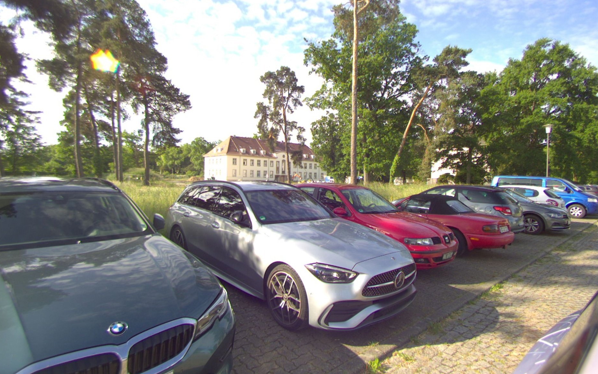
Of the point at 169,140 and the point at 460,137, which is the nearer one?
the point at 169,140

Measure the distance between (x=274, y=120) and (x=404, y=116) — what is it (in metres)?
22.3

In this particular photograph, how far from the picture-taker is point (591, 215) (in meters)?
16.3

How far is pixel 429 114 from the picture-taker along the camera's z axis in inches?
1850

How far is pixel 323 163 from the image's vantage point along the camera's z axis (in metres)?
77.8

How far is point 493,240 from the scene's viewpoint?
20.7 ft

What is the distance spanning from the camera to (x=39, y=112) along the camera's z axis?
135 feet

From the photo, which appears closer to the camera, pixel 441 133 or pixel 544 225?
pixel 544 225

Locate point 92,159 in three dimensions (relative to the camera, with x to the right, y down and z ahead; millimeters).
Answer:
(-27984, -3605, 42710)

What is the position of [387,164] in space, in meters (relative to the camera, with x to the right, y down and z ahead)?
(14.64, -3.54, 53.42)

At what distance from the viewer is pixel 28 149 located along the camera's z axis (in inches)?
3028

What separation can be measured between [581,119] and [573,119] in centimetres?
118

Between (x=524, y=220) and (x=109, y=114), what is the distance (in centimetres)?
4812

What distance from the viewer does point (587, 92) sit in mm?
57779

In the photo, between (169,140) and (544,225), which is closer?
(544,225)

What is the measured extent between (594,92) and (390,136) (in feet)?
132

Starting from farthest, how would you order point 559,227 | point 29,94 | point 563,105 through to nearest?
point 563,105
point 29,94
point 559,227

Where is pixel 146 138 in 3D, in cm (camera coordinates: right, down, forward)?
(-2081, -643, 4310)

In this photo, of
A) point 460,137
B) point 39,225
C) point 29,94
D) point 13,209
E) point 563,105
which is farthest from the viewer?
point 563,105

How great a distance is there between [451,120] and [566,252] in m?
39.1

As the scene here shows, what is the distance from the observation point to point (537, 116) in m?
57.1

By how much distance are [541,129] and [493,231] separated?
60614mm

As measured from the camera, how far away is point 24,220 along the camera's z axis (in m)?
3.88
